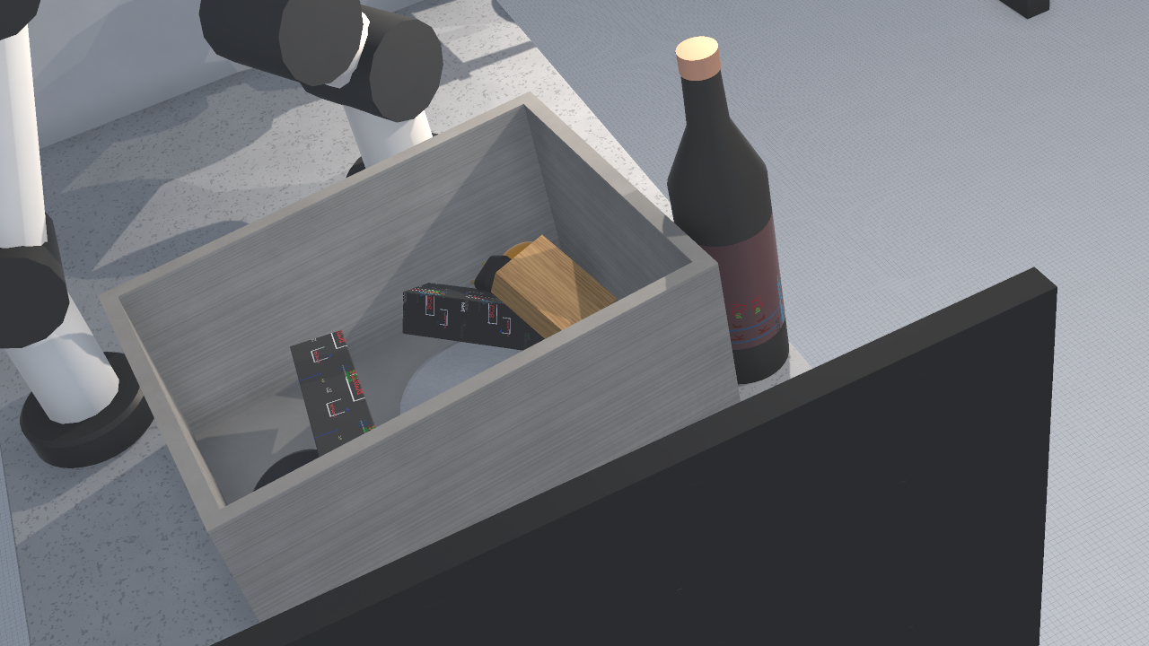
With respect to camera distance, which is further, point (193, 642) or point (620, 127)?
point (620, 127)

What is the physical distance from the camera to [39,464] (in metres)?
1.26

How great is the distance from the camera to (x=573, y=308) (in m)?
1.10

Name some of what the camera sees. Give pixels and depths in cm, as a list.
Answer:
- bottle (729,213): 105.0 cm
- block (548,289): 110.5 cm

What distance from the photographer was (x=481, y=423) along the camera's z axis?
999mm

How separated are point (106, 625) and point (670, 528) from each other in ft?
1.85

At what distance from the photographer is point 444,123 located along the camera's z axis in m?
1.54

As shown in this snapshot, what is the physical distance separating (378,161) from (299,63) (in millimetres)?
189

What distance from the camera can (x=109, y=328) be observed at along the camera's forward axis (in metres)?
1.39

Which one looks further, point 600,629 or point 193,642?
point 193,642

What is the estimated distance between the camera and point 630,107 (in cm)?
304.4

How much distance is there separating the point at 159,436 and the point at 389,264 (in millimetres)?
255

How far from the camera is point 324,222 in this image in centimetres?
119.4

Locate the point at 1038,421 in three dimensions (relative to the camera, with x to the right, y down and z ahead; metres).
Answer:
(0.271, 0.057, 0.831)

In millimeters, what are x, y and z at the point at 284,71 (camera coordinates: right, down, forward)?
(-247, -214, 1210)

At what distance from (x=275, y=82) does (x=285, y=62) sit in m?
0.49

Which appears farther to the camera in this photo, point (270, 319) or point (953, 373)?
point (270, 319)

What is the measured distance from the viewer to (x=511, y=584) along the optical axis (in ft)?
2.39
